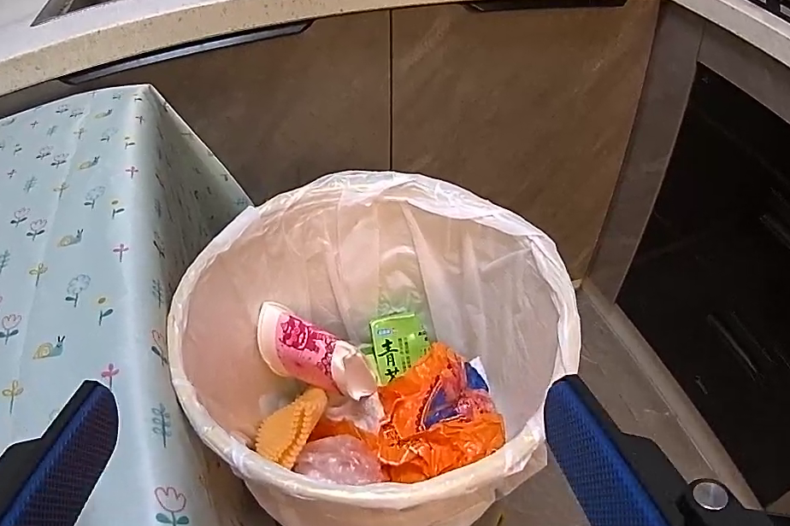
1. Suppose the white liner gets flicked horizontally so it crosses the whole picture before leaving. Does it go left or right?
left
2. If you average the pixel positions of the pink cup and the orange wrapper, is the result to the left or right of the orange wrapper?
left
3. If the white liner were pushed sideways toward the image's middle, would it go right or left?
left
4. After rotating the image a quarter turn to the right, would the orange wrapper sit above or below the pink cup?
below
